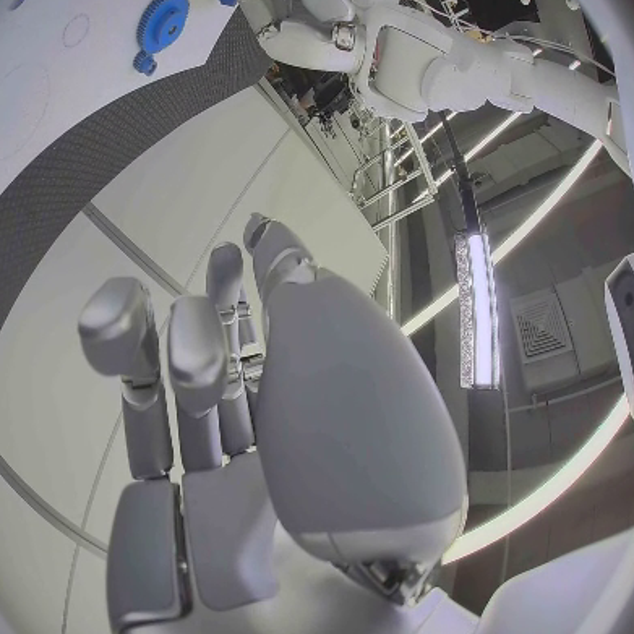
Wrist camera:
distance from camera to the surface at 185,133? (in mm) 794 millimeters
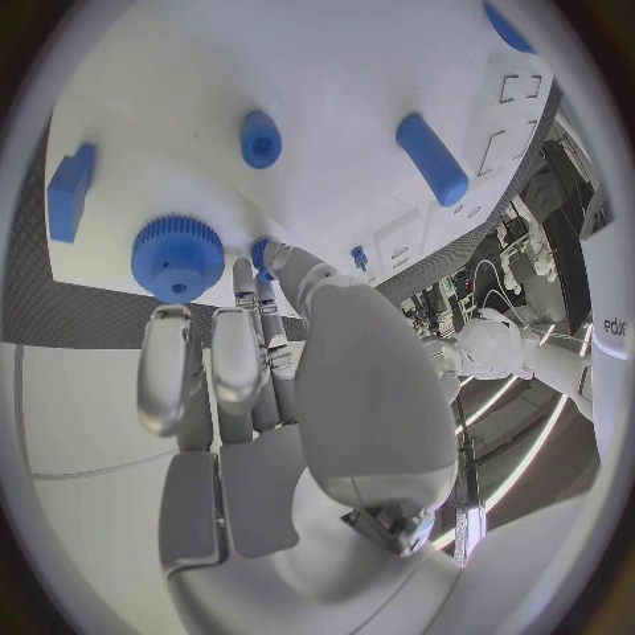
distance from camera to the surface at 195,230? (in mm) 83 millimeters
